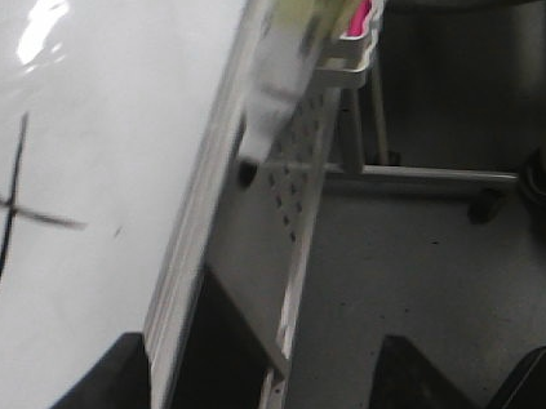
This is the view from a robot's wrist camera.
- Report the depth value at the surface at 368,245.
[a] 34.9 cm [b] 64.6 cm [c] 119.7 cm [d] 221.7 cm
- c
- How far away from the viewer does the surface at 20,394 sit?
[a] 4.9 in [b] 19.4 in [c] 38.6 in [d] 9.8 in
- d
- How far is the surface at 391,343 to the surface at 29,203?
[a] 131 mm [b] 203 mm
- b
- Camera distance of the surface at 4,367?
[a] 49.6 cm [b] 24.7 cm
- b
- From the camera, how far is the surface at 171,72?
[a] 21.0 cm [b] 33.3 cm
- b
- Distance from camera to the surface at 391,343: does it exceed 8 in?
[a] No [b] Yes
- a
